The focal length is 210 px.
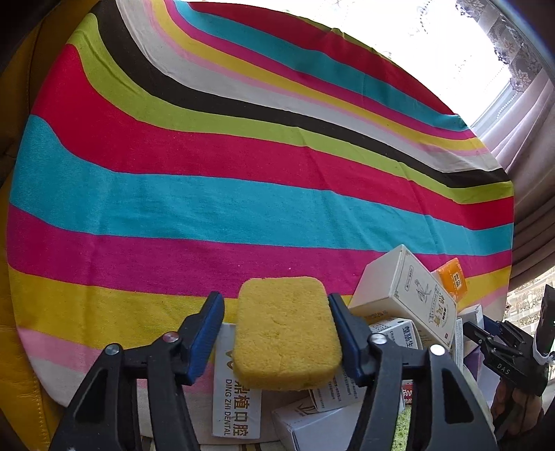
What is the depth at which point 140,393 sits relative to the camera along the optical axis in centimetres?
9.3

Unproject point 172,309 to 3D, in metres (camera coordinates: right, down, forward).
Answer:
(-0.068, 0.047, 0.127)

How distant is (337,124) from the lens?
0.969 feet

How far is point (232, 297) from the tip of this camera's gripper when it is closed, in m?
0.031

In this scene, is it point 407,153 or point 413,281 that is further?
point 407,153

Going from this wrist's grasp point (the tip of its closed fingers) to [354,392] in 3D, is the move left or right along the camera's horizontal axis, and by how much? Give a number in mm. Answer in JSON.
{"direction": "right", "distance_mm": 46}

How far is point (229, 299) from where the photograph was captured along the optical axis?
0.141 meters

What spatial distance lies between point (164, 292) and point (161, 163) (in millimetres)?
120

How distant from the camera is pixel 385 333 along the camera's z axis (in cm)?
9.7

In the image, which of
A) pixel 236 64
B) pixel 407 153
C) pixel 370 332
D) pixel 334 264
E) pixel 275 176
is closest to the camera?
pixel 370 332

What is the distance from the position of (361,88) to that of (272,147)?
1.162 ft

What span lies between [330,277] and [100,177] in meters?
0.222

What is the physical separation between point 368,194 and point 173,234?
0.213 metres

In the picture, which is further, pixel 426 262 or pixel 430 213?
pixel 430 213

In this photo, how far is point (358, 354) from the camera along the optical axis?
2.73 inches

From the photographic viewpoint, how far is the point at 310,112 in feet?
0.949

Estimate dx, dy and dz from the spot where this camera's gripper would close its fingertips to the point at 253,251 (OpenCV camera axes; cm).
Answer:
(-1.6, -2.6, 3.2)

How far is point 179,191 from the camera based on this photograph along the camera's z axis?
0.166 metres

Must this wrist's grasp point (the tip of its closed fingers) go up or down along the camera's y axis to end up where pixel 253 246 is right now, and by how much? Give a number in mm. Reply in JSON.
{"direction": "up", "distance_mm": 30}

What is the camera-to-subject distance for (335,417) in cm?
8.6

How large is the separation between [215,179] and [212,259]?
0.247 ft

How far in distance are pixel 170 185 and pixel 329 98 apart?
357 millimetres

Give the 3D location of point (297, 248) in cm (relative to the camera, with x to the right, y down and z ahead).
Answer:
(1.9, 0.7, 17.4)

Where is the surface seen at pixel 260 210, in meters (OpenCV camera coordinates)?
(-0.011, -0.025, 0.180)

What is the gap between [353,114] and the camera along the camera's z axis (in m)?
0.342

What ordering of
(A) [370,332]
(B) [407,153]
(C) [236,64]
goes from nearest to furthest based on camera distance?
1. (A) [370,332]
2. (C) [236,64]
3. (B) [407,153]

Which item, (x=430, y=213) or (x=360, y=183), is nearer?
(x=360, y=183)
